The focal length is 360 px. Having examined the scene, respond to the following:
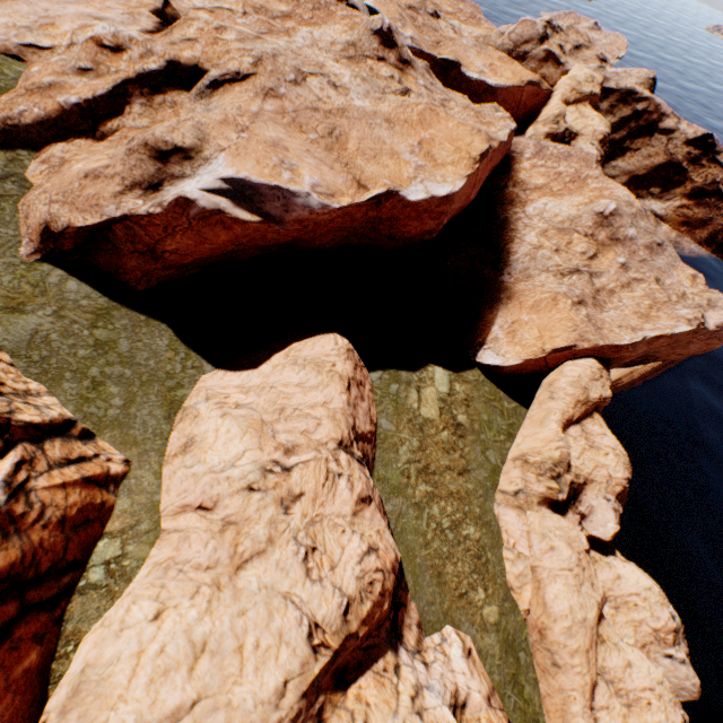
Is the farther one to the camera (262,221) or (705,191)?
(705,191)

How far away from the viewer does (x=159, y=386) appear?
54.4 feet

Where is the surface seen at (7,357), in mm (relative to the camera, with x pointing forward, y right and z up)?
(14391, -14098, 157)

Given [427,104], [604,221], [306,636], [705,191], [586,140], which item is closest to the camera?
[306,636]

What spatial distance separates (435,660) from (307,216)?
21.4 metres

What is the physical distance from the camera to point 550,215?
3591cm

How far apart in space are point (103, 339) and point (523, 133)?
53637 mm

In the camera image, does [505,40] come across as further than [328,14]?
Yes

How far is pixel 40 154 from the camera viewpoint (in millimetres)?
18766

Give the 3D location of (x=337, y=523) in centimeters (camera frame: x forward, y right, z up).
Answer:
(1367, -92, -613)

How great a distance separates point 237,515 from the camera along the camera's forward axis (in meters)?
12.9

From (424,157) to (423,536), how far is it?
918 inches

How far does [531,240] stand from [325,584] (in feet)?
109

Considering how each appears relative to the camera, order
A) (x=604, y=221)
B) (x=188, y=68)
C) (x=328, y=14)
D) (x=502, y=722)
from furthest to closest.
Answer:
(x=328, y=14) → (x=604, y=221) → (x=188, y=68) → (x=502, y=722)

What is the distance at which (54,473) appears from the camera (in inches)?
459

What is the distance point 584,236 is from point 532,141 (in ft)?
49.7

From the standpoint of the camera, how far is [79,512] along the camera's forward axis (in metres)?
11.8

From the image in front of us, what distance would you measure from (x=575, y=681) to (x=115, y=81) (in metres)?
38.4

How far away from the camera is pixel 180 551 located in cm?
1251

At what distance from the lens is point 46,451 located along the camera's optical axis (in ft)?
39.1

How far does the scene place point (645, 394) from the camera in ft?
109

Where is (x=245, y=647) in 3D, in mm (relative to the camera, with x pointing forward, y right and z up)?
(11297, -3619, -8949)

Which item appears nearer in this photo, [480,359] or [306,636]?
[306,636]
